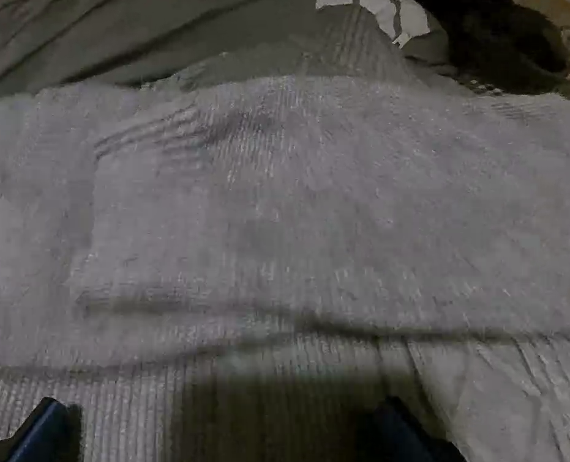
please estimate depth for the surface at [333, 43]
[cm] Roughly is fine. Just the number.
26
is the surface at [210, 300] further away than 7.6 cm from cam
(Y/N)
Y
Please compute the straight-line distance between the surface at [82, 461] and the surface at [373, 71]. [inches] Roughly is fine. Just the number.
11
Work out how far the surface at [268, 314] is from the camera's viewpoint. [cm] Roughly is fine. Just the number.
11
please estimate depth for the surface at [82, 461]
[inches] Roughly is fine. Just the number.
3
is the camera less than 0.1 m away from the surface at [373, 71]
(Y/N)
N
